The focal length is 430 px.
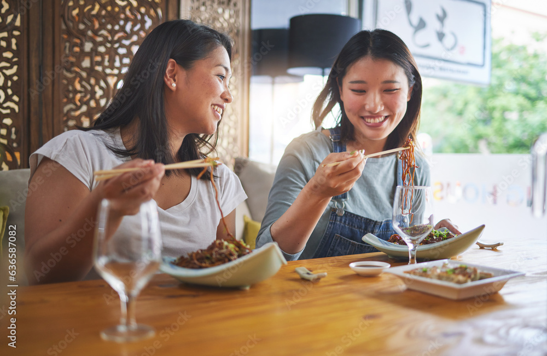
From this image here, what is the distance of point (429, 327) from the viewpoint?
2.48 feet

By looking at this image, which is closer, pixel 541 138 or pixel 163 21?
pixel 163 21

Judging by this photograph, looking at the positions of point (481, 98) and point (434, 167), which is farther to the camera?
point (481, 98)

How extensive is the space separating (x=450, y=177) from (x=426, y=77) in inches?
48.1

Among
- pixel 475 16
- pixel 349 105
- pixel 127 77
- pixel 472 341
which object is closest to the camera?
pixel 472 341

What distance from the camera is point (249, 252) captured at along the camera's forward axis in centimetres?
107

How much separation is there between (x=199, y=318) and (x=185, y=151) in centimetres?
109

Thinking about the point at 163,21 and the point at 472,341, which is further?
the point at 163,21

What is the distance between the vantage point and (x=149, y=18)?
3277mm

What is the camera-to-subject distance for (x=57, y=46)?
9.54 feet

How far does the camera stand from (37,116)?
288cm

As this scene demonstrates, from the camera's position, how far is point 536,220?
409 centimetres

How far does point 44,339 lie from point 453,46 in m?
4.78

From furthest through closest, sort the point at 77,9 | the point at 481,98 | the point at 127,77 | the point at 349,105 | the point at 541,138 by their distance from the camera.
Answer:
1. the point at 481,98
2. the point at 541,138
3. the point at 77,9
4. the point at 349,105
5. the point at 127,77

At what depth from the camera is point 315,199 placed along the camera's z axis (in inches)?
57.0

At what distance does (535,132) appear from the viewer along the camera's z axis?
14719 millimetres

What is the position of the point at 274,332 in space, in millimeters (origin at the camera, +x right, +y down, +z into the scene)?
(2, 261, 729)

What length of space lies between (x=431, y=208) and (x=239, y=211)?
180cm

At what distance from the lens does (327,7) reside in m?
4.36

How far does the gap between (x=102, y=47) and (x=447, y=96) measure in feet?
51.4

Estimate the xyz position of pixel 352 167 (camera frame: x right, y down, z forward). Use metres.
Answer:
(0.24, -0.03, 1.33)

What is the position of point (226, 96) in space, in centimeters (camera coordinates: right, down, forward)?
(-18, -31, 164)

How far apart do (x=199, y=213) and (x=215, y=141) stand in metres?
0.46
